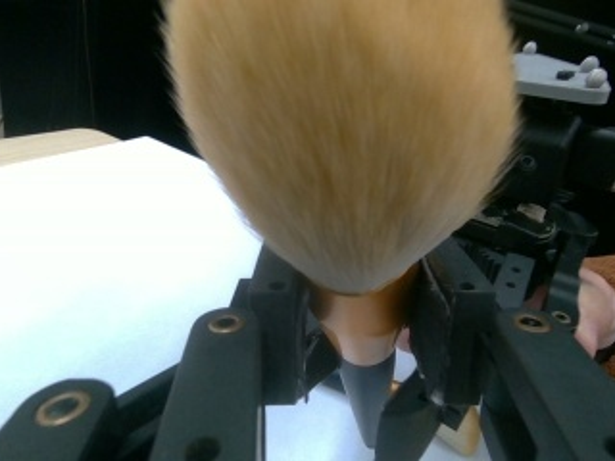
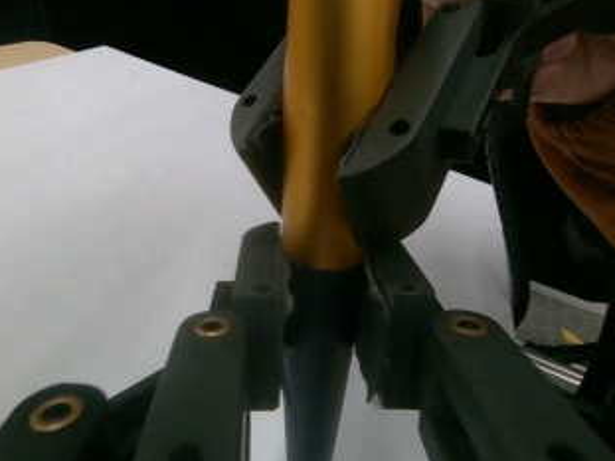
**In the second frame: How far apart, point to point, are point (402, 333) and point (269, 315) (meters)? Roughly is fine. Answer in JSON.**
{"answer_m": 0.02}

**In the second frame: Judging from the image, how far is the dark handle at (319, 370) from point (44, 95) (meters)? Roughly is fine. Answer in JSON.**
{"answer_m": 0.40}

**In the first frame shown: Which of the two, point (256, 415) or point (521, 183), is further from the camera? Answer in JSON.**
{"answer": "point (521, 183)"}

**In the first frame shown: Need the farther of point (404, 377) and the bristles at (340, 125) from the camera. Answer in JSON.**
{"answer": "point (404, 377)"}

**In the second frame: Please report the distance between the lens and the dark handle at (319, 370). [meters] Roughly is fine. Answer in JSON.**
{"answer_m": 0.09}

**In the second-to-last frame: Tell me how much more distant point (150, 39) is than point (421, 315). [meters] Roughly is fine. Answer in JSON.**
{"answer_m": 1.07}

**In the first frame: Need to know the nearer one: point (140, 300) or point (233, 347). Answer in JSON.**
{"answer": "point (233, 347)"}

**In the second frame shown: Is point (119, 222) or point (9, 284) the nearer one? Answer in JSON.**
{"answer": "point (9, 284)"}

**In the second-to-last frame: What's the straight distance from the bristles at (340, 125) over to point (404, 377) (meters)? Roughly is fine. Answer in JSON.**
{"answer_m": 0.28}

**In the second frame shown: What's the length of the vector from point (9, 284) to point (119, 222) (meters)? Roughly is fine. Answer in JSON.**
{"answer_m": 0.08}

